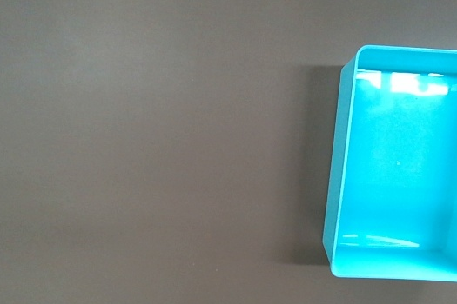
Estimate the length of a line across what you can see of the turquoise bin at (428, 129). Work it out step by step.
True size ≈ 31.7 cm
Opposite edges: (416, 278), (431, 50)
Size in the image = √((431 − 416)² + (278 − 50)²) = 228 px
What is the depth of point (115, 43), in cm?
51.4
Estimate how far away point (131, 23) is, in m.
0.508
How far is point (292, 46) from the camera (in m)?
0.516
